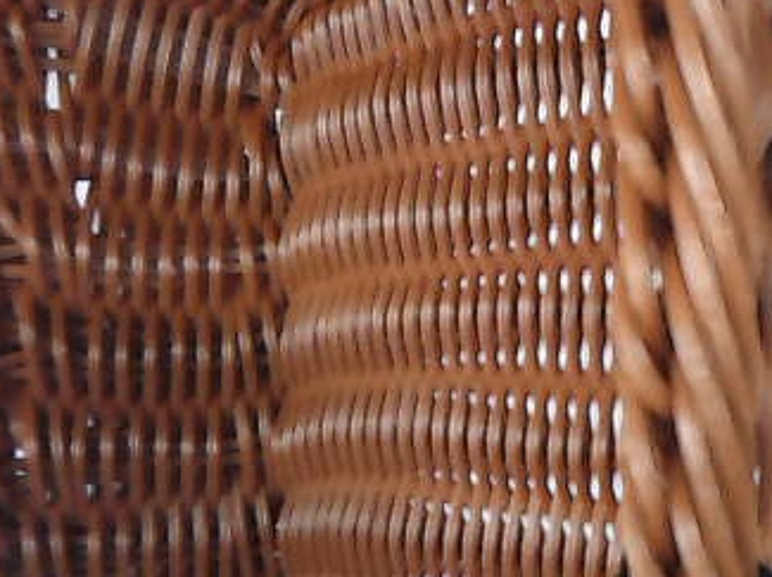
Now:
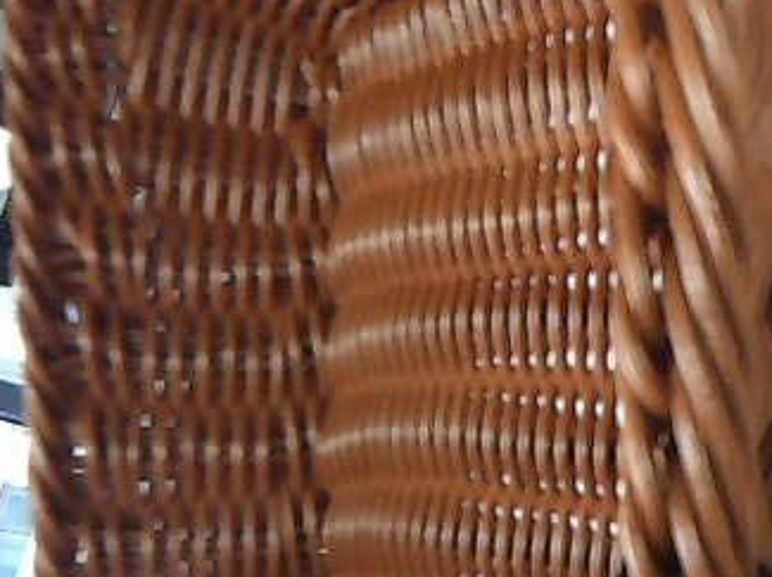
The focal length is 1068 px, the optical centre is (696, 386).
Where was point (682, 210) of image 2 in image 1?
moved
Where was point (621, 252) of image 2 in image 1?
moved
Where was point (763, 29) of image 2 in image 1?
moved
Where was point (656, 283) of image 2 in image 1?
moved
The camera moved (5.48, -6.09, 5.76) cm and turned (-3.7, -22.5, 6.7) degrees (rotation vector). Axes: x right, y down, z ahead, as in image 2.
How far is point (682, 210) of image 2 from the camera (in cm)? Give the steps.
Match in image 1: it moved, so can't triangulate
Estimated depth: about 10.7 cm
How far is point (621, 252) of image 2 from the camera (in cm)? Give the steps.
Match in image 1: it moved, so can't triangulate
Estimated depth: about 11.0 cm
